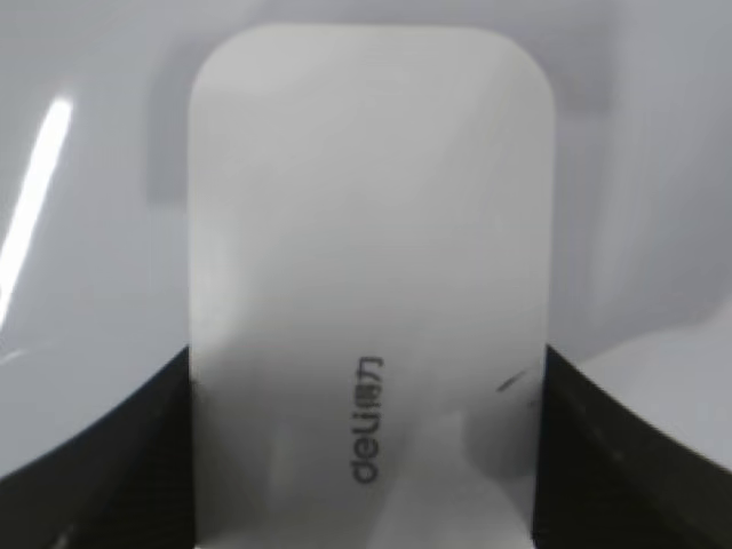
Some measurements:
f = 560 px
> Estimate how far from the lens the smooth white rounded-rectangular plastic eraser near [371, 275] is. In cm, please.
10 cm.
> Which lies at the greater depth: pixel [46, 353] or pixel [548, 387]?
Pixel [46, 353].
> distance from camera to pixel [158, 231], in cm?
13 cm.
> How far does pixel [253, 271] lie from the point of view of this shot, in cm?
10 cm.
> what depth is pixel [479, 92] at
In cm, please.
10 cm.
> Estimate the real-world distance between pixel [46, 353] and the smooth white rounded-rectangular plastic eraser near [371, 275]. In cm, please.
9 cm.
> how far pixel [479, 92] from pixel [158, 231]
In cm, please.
8 cm.
